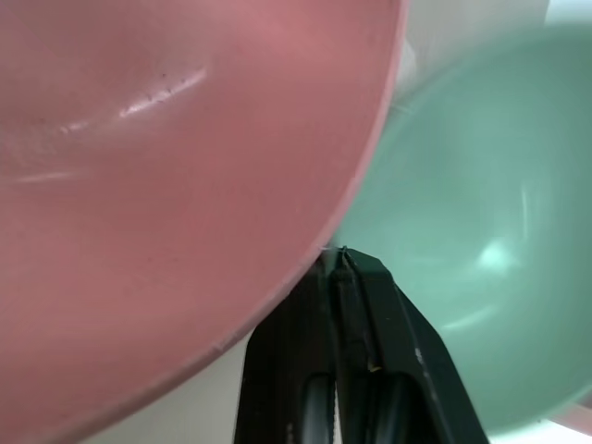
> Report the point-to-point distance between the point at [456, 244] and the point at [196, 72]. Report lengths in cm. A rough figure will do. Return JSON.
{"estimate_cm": 10}
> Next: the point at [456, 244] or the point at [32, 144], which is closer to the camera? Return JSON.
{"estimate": "point at [32, 144]"}
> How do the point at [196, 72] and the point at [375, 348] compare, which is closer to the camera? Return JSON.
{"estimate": "point at [375, 348]"}
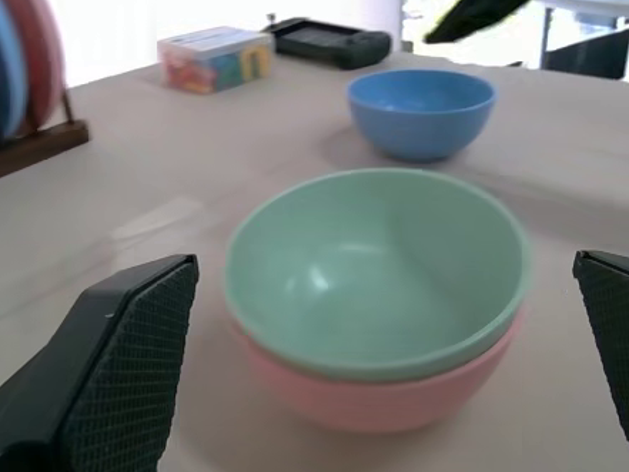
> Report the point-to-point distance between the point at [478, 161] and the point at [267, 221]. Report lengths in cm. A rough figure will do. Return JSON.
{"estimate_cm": 26}
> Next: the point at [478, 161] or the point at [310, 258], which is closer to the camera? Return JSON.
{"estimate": "point at [310, 258]"}
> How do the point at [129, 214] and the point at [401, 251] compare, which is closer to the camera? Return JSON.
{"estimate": "point at [401, 251]"}
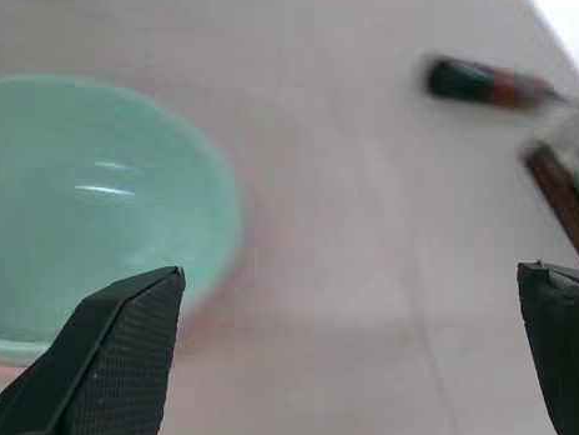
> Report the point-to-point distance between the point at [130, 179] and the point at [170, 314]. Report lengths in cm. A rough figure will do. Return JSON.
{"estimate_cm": 17}
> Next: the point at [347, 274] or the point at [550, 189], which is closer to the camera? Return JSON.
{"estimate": "point at [347, 274]"}
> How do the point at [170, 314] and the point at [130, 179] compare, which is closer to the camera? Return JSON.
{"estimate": "point at [170, 314]"}
